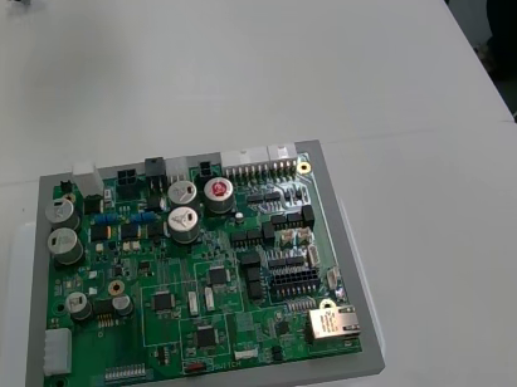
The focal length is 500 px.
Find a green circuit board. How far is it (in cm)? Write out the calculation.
Position in the image: (261, 278)
Edge pixels: (48, 284), (334, 251)
Apparent size = √((334 - 48)² + (284 - 251)²) = 288 px
Actual size ≈ 17.0 cm
Distance = focal length · actual size / apparent size = 500 · 17.0 / 288 = 29.5 cm
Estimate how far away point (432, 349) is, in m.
0.404
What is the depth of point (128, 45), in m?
0.622
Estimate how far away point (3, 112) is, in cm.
56.9
